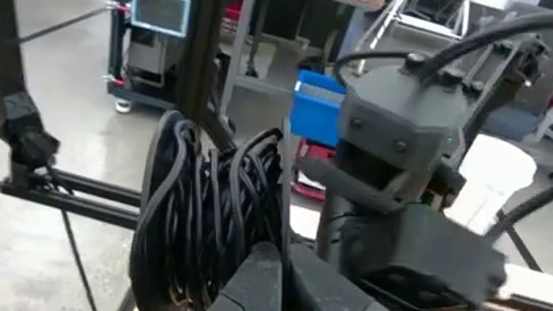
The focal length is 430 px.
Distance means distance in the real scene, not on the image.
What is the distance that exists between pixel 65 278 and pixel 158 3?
4.860 feet

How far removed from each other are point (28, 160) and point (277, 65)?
2.43 meters

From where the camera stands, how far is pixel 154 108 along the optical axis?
275.5 cm

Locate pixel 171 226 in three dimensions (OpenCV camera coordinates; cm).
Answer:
(-2.9, 1.9, 11.5)

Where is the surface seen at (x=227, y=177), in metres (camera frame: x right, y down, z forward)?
(-0.014, 0.006, 0.121)

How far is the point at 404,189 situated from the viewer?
24.8 centimetres

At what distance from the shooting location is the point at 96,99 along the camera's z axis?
2687 mm

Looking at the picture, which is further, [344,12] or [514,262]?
[344,12]

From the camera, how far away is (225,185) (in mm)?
121

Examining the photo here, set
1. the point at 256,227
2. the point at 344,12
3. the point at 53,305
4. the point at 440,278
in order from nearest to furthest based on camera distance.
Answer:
the point at 256,227
the point at 440,278
the point at 53,305
the point at 344,12

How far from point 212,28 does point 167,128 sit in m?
0.42

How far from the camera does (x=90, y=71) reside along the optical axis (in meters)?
3.03

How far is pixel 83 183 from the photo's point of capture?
702 millimetres

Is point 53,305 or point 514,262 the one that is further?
point 514,262

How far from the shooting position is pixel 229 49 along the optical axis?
273.4 centimetres

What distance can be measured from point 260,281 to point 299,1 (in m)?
3.46

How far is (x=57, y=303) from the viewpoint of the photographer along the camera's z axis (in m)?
1.35
